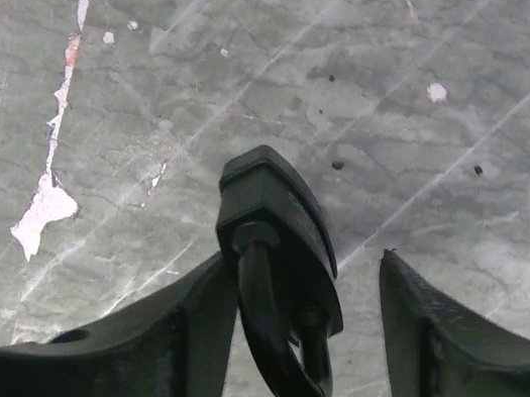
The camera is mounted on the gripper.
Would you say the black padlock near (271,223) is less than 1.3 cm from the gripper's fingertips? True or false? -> False.
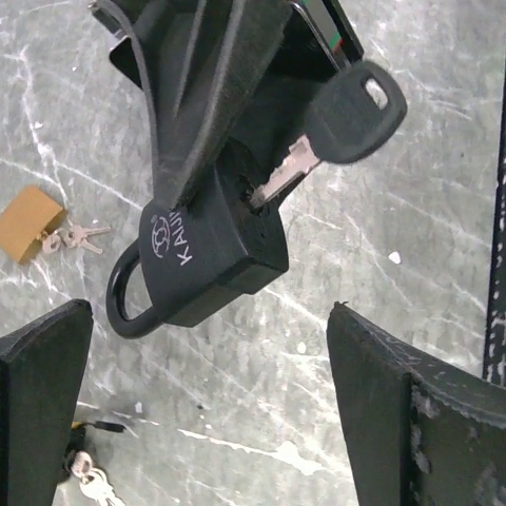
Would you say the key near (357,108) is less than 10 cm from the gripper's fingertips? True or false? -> True.
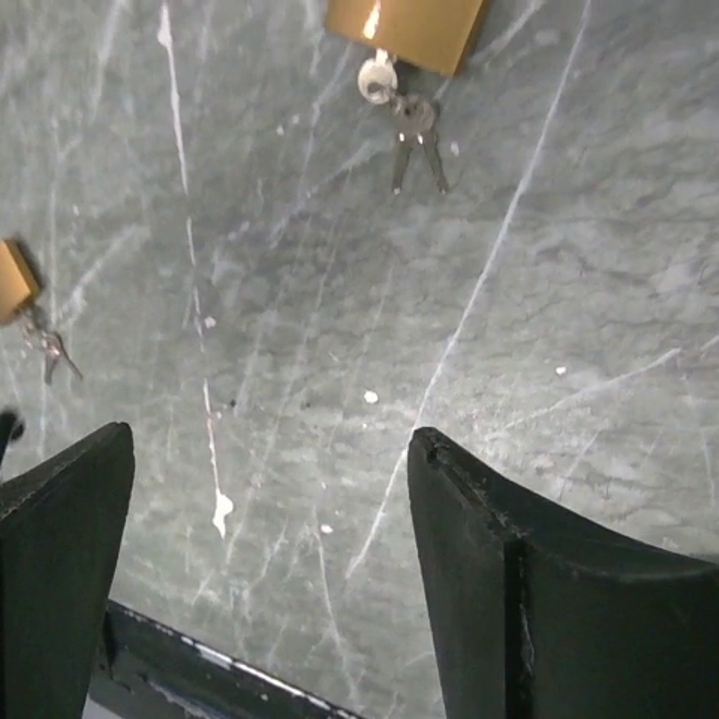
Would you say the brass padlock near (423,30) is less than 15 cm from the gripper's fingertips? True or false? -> False.
